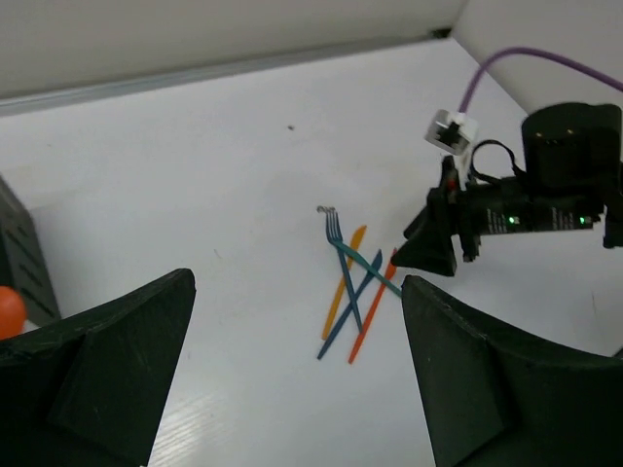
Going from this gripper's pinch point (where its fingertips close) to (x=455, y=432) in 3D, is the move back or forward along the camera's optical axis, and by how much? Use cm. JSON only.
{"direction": "back", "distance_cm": 5.8}

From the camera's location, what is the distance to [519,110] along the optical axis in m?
0.814

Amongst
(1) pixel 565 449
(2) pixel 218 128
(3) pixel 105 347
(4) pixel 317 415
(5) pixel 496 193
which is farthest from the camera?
(2) pixel 218 128

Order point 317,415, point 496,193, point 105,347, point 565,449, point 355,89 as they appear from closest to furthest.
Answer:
point 565,449, point 105,347, point 496,193, point 317,415, point 355,89

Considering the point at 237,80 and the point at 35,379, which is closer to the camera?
the point at 35,379

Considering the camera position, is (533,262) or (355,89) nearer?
(533,262)

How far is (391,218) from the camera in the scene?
0.594 metres

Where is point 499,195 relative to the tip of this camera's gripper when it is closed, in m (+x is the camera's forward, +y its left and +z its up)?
(0.230, -0.194, 0.058)

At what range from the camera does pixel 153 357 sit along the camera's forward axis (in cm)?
11.5

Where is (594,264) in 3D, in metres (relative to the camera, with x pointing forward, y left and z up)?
(0.640, -0.479, -0.046)

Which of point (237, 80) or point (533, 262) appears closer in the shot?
point (533, 262)

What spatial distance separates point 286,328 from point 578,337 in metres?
0.437

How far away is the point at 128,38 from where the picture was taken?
1.932 feet

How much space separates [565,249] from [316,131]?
1.529 ft

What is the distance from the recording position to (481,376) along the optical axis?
0.250 ft

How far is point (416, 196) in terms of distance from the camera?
62.9cm

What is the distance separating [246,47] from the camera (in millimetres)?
707

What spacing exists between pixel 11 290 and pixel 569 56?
931 millimetres

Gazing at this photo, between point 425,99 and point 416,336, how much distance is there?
732mm

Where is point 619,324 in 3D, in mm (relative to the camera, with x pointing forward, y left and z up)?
(589, -480, -136)

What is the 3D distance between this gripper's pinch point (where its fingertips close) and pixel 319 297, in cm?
36.0

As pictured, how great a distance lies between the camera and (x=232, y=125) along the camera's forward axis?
2.020 ft

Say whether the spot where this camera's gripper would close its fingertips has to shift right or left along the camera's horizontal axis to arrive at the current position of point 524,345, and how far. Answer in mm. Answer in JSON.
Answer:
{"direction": "right", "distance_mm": 49}

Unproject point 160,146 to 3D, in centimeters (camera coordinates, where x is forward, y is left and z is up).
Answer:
(56.5, 22.5, 13.4)

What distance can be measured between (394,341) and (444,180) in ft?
0.721

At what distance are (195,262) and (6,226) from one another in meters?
0.197

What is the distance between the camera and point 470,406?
0.082 m
